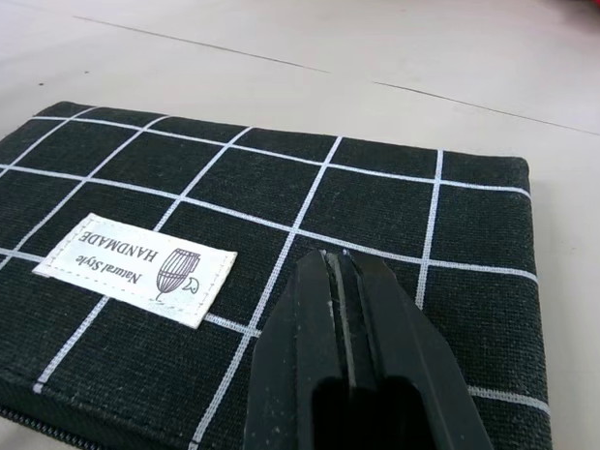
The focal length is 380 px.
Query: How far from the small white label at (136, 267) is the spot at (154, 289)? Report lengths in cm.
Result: 1.1
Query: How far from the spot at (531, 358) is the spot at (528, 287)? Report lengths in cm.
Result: 2.2
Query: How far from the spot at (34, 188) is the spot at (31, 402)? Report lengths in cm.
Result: 8.5
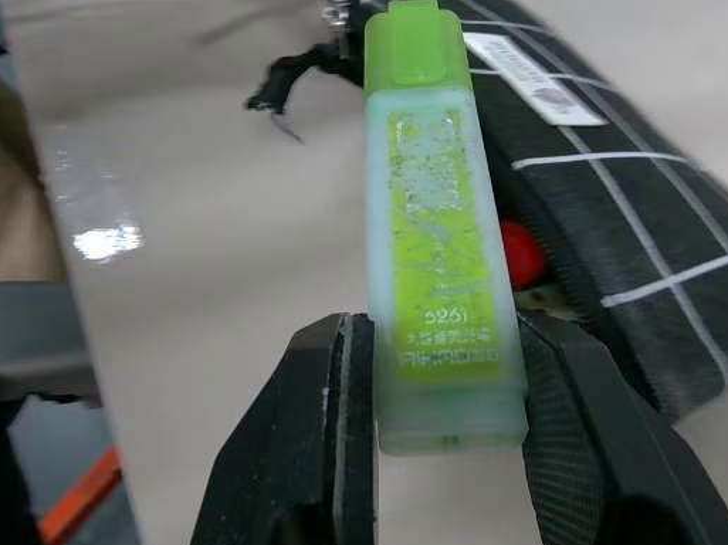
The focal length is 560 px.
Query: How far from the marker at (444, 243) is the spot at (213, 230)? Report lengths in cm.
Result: 15.4
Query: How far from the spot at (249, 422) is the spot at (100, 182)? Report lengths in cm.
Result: 22.5
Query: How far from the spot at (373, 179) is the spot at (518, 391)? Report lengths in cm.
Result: 5.1
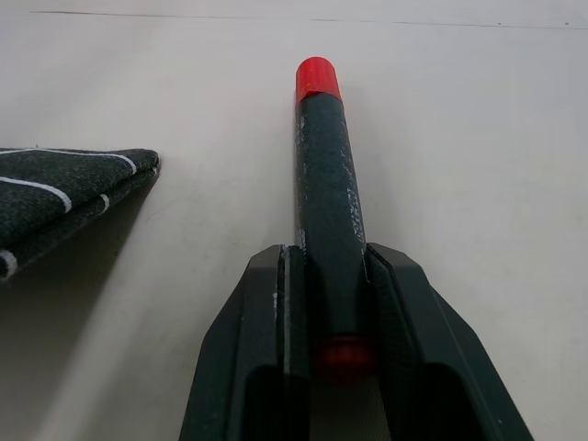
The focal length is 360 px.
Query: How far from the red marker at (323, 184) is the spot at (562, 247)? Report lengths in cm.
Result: 7.4
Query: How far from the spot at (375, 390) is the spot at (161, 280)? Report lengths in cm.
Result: 6.3
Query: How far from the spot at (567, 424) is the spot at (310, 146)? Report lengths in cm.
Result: 9.1
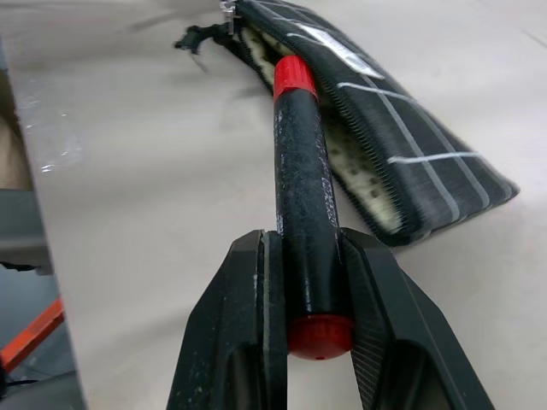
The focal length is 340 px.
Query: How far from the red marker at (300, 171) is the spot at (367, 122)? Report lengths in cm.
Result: 6.2
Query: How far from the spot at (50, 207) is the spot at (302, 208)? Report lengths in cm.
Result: 17.5
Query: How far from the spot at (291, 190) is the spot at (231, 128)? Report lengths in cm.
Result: 14.2
